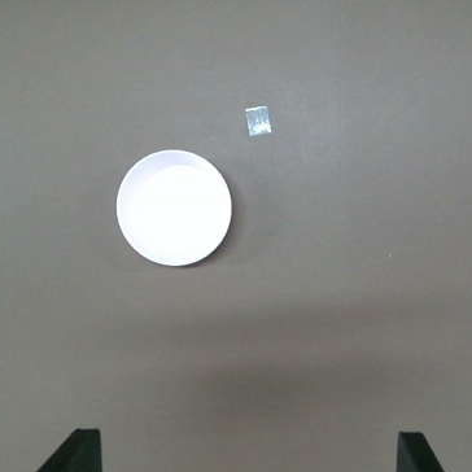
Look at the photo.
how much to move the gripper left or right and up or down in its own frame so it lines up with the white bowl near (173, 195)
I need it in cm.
11.2 centimeters left and 9.0 centimeters up
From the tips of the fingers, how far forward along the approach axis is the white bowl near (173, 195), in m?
0.402 meters
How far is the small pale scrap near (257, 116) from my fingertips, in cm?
44.2 centimeters
